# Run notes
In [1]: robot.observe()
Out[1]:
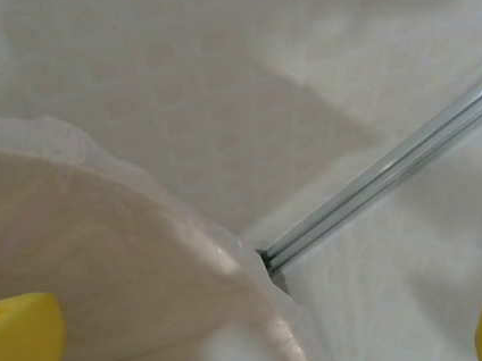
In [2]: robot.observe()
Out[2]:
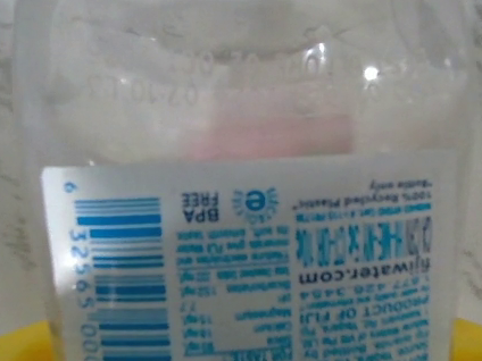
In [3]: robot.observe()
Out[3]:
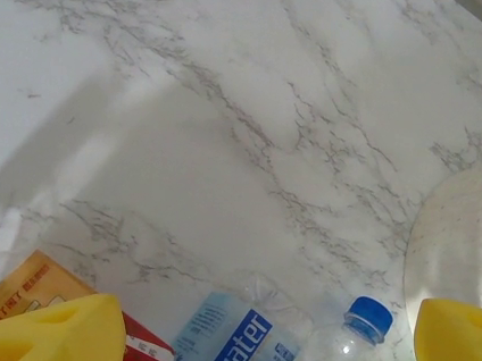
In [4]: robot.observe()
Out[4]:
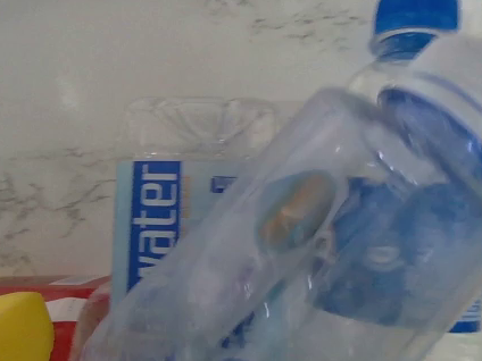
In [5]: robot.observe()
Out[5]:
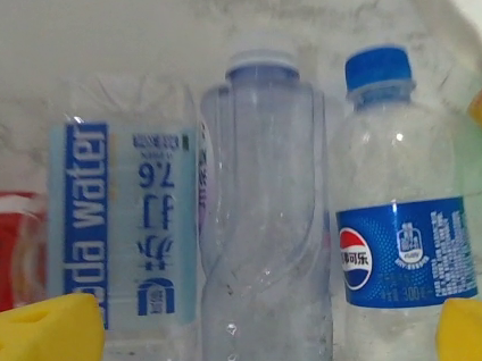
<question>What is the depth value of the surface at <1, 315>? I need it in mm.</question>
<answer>83</answer>
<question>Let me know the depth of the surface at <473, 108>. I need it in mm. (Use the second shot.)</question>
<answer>101</answer>
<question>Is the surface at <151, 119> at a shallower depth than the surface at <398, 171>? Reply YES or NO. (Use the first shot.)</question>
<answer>YES.</answer>
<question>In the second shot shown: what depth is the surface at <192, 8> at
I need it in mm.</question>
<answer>89</answer>
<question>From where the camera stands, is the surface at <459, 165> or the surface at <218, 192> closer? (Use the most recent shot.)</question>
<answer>surface at <218, 192></answer>
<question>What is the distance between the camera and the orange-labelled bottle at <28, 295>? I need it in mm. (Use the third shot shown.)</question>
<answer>203</answer>
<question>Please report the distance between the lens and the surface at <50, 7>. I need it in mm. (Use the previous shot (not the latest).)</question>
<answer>209</answer>
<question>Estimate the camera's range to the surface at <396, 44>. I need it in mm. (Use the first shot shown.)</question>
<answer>437</answer>
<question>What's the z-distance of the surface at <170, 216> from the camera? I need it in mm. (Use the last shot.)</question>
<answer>167</answer>
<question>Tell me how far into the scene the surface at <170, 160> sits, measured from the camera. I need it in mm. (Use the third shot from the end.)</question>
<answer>297</answer>
